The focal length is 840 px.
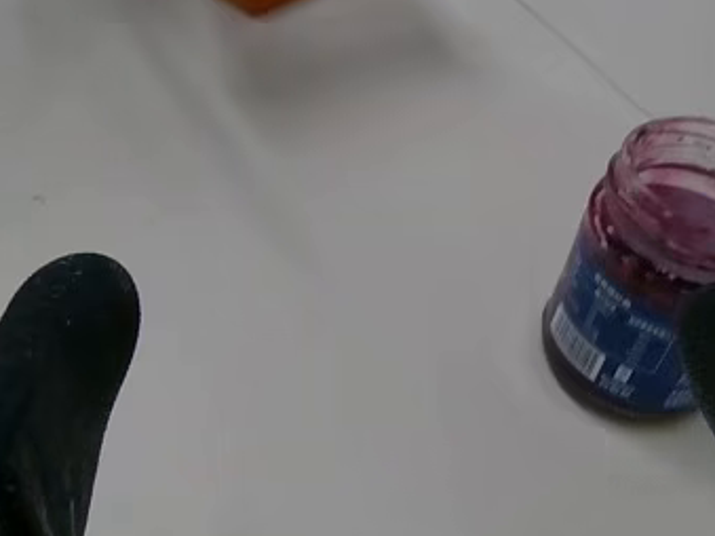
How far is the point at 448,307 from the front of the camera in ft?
0.949

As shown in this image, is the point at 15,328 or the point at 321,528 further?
the point at 321,528

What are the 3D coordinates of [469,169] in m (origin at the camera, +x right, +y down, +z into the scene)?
(0.046, -0.040, 0.343)

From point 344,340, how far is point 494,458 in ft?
0.201

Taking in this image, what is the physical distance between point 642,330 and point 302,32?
238 millimetres

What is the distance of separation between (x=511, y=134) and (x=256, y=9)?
0.472ft

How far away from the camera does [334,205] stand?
320 millimetres

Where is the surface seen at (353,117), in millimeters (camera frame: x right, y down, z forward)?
(-2, -66, 360)

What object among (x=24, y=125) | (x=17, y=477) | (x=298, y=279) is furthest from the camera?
(x=24, y=125)

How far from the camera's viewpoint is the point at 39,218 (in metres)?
0.301

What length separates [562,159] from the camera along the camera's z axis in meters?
0.353

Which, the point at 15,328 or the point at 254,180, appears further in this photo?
the point at 254,180

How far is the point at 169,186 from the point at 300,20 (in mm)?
138

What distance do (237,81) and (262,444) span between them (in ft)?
0.621

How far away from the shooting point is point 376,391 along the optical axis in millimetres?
261

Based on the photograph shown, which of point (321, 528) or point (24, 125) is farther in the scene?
point (24, 125)

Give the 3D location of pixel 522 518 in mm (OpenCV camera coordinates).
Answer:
(46, 71, 237)

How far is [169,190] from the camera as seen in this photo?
1.041 feet

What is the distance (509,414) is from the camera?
26.1 cm

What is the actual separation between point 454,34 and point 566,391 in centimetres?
21.4

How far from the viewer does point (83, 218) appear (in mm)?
303

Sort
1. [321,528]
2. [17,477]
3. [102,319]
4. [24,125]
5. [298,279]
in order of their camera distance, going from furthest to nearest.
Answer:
[24,125]
[298,279]
[321,528]
[102,319]
[17,477]

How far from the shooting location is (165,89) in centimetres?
36.2
